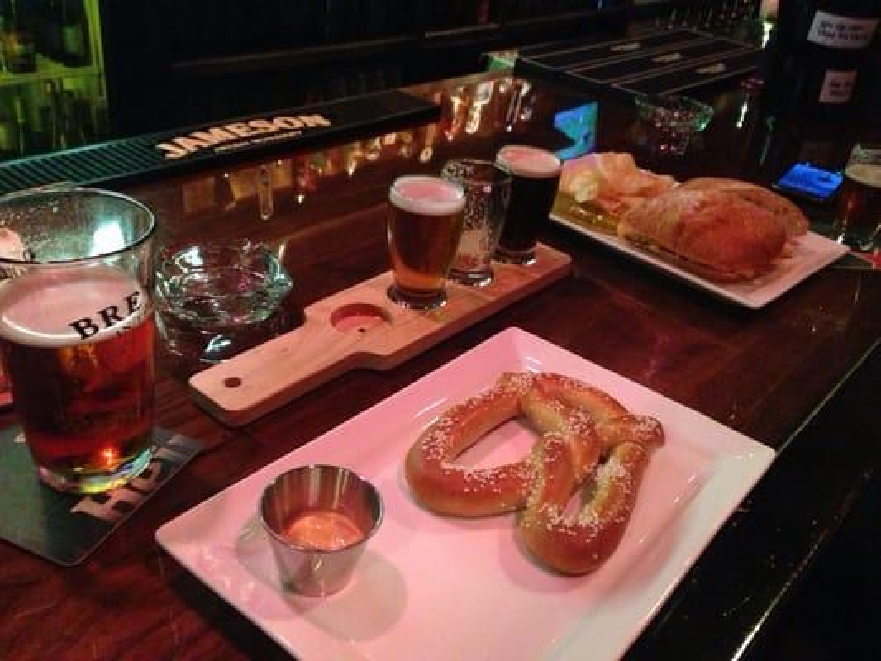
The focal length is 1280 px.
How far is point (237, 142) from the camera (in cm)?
121.5
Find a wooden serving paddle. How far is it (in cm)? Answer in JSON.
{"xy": [359, 337], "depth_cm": 91.6}
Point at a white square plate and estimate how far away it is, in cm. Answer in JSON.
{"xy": [746, 291], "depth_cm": 104.7}
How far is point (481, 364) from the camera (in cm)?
90.7
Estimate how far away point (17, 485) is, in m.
0.77
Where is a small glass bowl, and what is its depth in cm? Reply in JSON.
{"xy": [219, 298], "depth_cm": 93.6}
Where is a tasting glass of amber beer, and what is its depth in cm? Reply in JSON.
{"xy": [423, 238], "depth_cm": 95.0}
